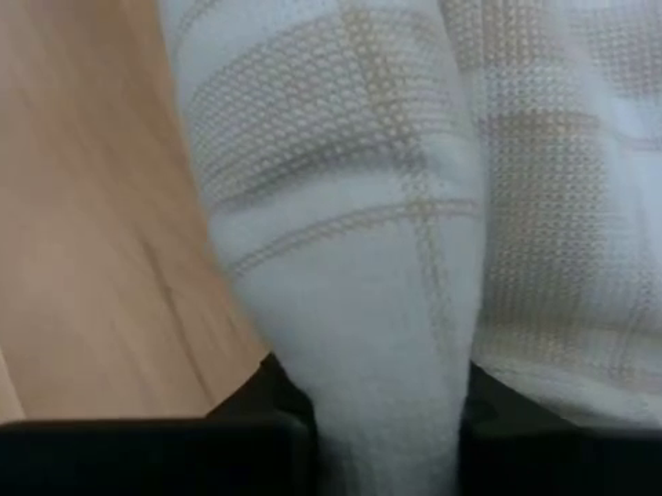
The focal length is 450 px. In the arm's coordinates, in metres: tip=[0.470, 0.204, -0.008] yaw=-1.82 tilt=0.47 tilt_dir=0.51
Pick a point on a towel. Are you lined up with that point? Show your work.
Towel: pixel (386, 345)
Going straight down, the gripper lands at: (361, 326)
Gap right in the image: about 0.014 m
Gap up in the image: about 0.006 m (as if seen from straight overhead; perspective puts the point's pixel below the landing spot)
Image right, in the arm's axes = (cos(yaw), sin(yaw)) = (cos(-1.82), sin(-1.82)) = (-0.247, -0.969)
Image up, in the arm's axes = (-sin(yaw), cos(yaw)) = (0.969, -0.247)
Move = gap right * image right + gap up * image up = 0.014 * (-0.247, -0.969) + 0.006 * (0.969, -0.247) = (0.002, -0.015) m
Goal = tip + move = (0.470, 0.204) + (0.002, -0.015) = (0.472, 0.189) m
Length of the move = sqrt(0.002^2 + (-0.015)^2) = 0.015 m
Lined up (within 0.02 m)? 0.015 < 0.02, so yes
